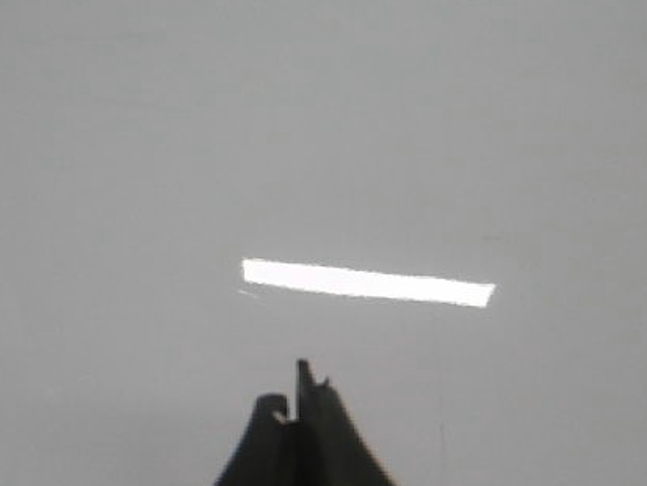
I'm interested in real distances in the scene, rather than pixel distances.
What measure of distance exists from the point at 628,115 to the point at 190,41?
0.728ft

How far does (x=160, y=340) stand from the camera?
0.369 metres

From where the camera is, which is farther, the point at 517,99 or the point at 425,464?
the point at 517,99

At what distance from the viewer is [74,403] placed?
14.30 inches

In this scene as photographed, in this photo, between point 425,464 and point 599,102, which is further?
point 599,102

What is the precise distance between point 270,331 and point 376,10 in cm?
17.1

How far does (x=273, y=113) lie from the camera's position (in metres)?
0.388

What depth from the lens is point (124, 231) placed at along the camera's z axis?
0.377 meters

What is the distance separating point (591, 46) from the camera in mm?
394

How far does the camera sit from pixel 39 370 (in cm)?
36.5

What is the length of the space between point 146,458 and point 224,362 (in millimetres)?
57

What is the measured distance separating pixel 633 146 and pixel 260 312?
20.0cm

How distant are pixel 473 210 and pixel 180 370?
0.532 ft

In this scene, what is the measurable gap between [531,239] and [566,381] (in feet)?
0.227

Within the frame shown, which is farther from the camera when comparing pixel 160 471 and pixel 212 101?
pixel 212 101

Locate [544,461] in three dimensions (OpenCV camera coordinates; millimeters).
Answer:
(102, 101, 366)

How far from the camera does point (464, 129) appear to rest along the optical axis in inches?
15.28

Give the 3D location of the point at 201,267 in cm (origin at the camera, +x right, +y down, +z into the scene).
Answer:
(-6.0, 1.2, 37.5)

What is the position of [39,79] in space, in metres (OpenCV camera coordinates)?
(-0.144, -0.083, 0.388)

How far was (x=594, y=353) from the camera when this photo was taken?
1.227 feet

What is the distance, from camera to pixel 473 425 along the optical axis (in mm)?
368
